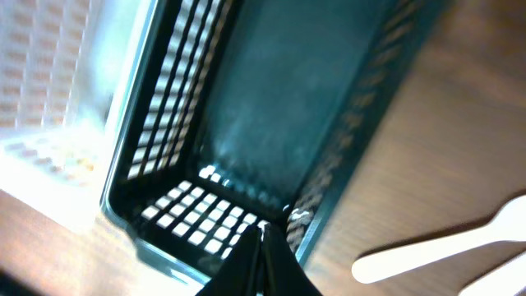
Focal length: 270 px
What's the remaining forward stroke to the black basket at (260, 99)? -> About 14.1 cm along the axis.
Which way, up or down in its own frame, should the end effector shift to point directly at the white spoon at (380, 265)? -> The gripper should go down.
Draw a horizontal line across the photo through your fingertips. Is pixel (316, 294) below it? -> Yes.
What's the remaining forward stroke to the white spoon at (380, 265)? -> About 9.0 cm along the axis.
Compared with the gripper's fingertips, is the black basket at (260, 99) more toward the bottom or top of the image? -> The black basket at (260, 99) is closer to the top edge than the gripper's fingertips.
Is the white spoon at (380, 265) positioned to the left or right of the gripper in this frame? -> It's right for the white spoon at (380, 265).
